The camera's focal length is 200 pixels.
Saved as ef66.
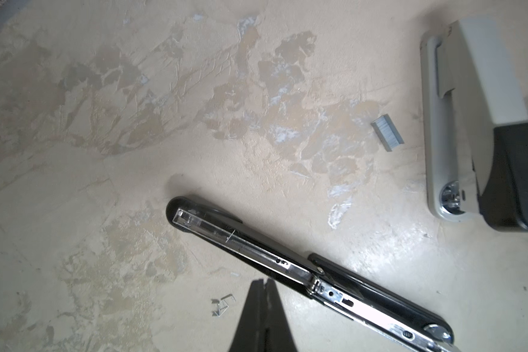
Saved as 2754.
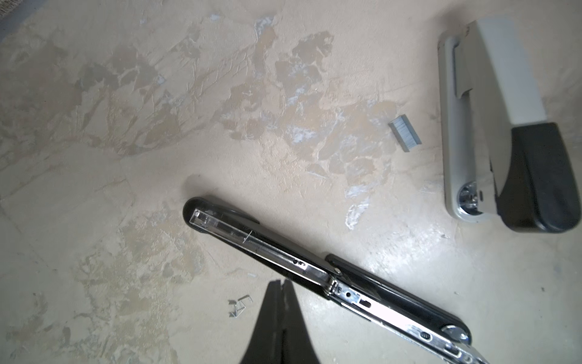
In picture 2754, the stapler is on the right.
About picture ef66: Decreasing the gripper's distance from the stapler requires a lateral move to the right.
